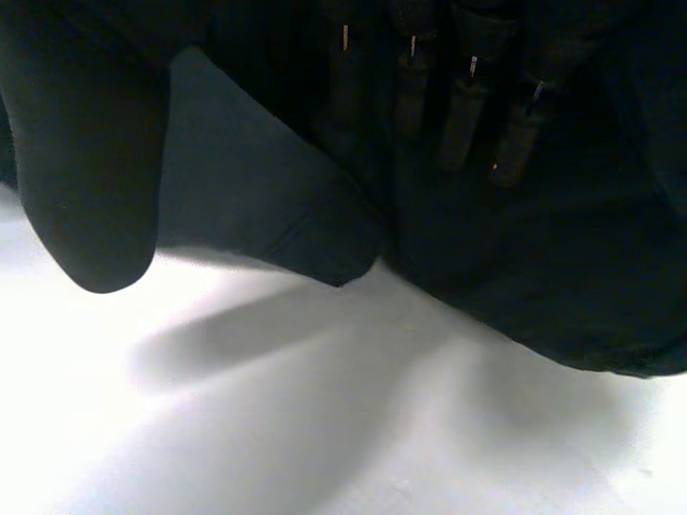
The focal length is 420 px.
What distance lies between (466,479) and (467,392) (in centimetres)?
3.6

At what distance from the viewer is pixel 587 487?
17.3 centimetres

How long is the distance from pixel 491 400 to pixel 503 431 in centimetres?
1.4

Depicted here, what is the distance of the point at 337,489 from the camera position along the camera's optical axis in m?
0.162

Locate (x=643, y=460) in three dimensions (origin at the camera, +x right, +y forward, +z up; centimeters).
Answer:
(13.5, 18.6, -9.2)

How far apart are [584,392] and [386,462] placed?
10.6 cm

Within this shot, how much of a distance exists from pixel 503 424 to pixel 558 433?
0.026 m

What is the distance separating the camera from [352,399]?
0.183m

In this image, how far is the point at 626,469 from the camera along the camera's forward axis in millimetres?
181

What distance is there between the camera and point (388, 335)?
20.2cm

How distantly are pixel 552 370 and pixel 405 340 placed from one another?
0.243 feet

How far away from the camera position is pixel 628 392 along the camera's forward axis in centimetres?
20.9

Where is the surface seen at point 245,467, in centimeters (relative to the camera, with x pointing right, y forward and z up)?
(-3.8, 16.7, -8.5)

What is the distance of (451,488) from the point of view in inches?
6.46

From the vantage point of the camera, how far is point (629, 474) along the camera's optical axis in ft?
0.591

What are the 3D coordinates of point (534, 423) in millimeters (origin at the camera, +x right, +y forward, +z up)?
(86, 186, -75)

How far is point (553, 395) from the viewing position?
0.197m
